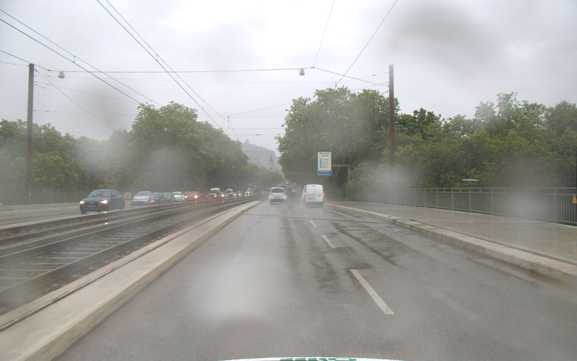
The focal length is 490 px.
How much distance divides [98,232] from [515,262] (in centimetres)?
1001

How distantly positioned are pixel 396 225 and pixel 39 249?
12343mm

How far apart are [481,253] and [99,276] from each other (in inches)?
322

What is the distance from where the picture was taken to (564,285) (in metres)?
7.57

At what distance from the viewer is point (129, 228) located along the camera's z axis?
15.2 meters

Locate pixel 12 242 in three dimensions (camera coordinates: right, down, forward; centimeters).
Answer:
(-651, 143, 1126)

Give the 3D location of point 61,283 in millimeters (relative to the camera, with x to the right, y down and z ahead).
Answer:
(-3348, 1461, 7005)

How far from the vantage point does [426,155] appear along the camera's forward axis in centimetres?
4861

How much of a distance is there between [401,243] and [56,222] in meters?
12.1

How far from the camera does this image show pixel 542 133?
51098 mm

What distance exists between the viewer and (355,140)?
65.7 meters

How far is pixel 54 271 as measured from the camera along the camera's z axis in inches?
314

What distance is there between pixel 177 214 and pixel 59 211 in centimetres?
1705

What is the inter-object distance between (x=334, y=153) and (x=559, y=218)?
50536mm

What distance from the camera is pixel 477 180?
44.1 m

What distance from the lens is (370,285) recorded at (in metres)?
7.06

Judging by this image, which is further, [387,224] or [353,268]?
[387,224]

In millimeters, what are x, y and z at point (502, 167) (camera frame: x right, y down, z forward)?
(21169, -993, 49115)

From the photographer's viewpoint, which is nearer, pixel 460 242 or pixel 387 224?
pixel 460 242

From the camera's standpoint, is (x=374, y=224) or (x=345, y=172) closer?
(x=374, y=224)

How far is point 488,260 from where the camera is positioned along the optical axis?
9.75 m

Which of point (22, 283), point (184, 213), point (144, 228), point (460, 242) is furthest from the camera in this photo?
point (184, 213)

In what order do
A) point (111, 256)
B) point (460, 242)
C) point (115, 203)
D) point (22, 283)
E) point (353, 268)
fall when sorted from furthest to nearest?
point (115, 203), point (460, 242), point (111, 256), point (353, 268), point (22, 283)
